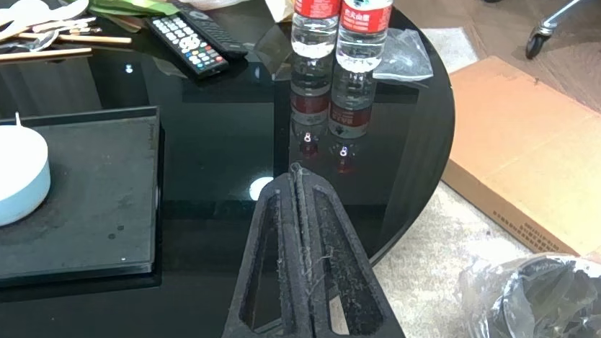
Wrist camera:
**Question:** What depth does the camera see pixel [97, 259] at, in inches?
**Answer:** Close to 16.7 in.

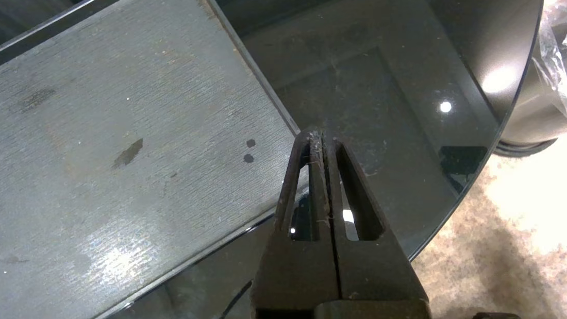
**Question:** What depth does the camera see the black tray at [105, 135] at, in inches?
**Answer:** Close to 11.1 in.

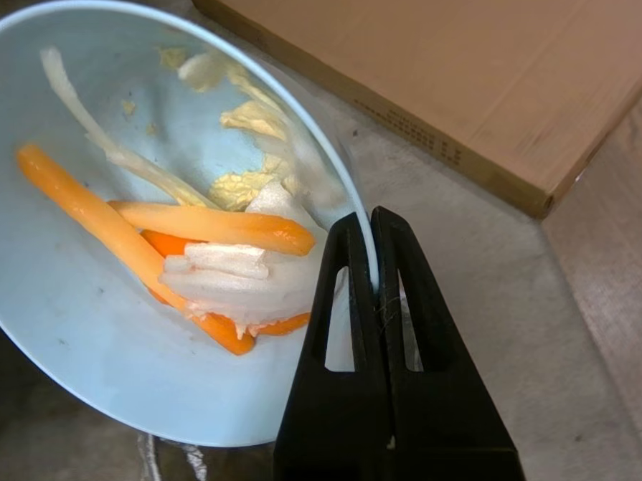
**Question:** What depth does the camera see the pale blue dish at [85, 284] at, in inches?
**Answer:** Close to 6.2 in.

